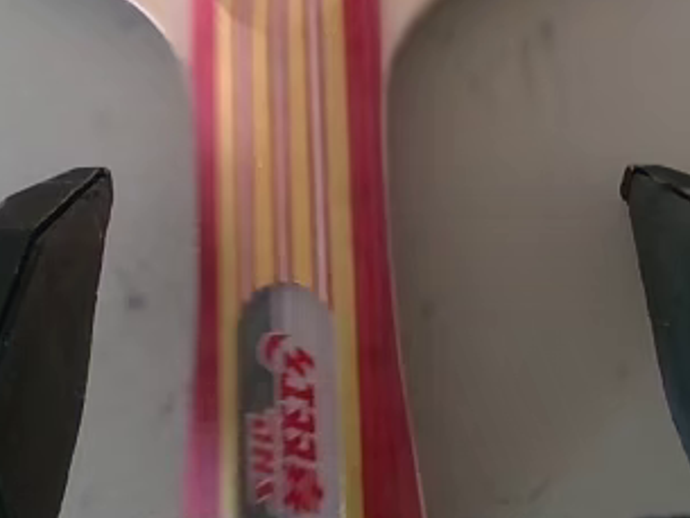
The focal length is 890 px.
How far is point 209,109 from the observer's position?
0.363 ft

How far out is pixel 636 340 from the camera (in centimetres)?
11.8

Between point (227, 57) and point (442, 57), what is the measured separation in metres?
0.03

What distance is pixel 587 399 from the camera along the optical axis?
11.8 cm

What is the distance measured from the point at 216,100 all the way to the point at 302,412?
0.129 feet

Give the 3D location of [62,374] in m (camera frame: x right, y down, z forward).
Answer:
(-0.031, 0.013, 0.100)

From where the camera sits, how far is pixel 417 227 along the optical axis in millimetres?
121

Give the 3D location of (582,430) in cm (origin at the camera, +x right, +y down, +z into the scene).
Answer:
(3.0, 2.1, 11.7)

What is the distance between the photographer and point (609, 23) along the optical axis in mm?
120

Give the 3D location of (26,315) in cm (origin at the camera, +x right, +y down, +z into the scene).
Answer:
(-3.2, 0.6, 8.8)

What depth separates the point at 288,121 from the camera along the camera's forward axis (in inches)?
4.32

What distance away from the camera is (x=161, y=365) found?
12.3 cm

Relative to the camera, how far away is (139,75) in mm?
126

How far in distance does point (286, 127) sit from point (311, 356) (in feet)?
0.09

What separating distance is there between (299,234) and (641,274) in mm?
45

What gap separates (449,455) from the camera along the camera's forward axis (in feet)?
0.39

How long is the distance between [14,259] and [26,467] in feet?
0.07

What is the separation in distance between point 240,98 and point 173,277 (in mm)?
29
